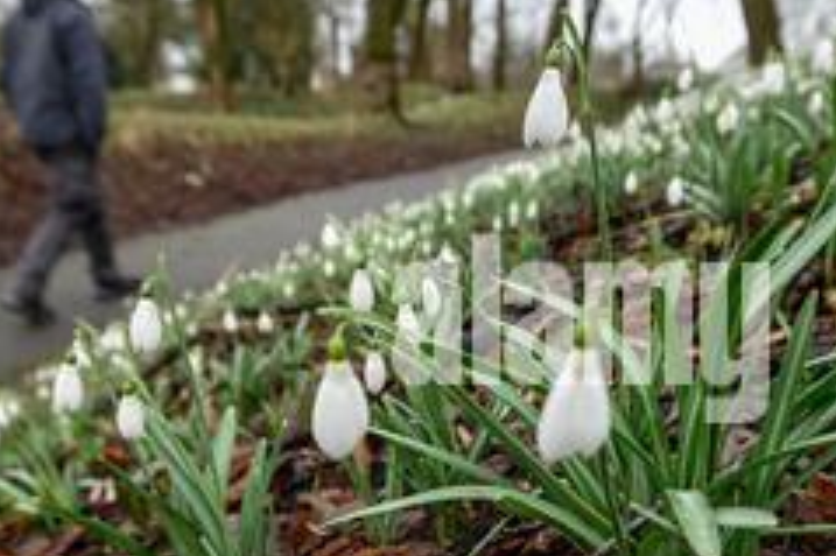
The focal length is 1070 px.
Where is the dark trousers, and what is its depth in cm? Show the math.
Location: (68, 222)
Endpoints: (40, 295), (85, 152)
Size in pixels = √((85 - 40)² + (295 - 152)²) = 150 px
Actual size ≈ 68.4 cm
Depth = focal length · actual size / size in pixels = 1070 · 68.4 / 150 = 487.9 cm
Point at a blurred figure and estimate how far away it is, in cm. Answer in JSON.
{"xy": [57, 127], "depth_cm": 485.5}
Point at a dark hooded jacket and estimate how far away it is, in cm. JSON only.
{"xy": [54, 68], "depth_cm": 484.7}
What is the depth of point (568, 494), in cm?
164.4
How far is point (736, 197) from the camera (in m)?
2.81
